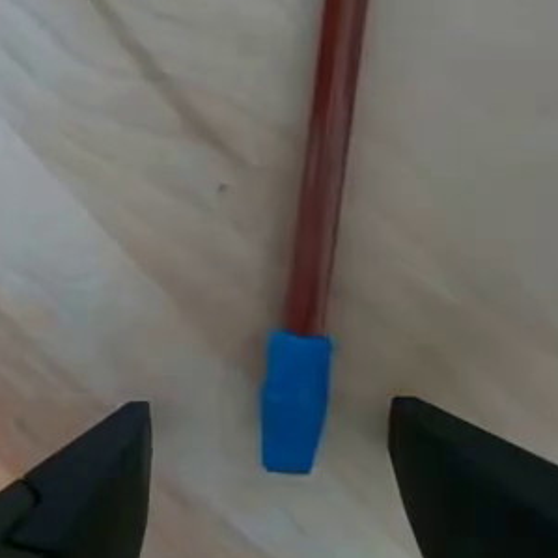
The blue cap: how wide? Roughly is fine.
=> 12 mm
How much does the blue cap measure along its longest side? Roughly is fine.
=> 26 mm
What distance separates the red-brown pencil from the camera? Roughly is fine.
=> 103 mm
